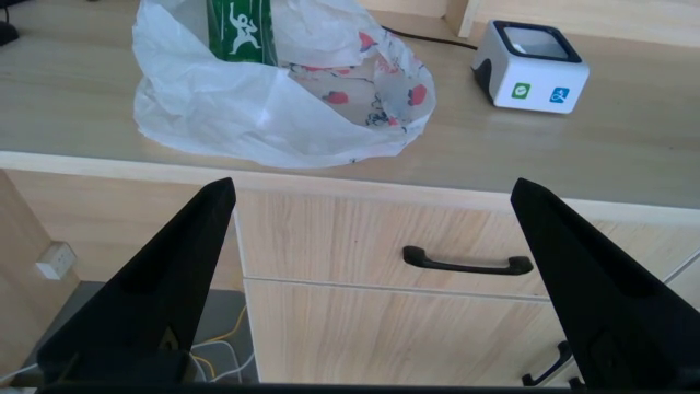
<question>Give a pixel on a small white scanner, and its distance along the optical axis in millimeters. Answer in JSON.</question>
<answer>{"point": [529, 66], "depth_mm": 379}</answer>
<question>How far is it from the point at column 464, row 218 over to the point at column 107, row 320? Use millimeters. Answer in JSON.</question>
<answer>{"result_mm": 287}</answer>
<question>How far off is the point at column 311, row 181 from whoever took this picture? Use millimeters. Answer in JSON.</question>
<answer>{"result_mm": 283}</answer>
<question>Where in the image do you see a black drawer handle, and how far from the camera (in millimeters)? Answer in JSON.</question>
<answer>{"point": [468, 268], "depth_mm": 336}</answer>
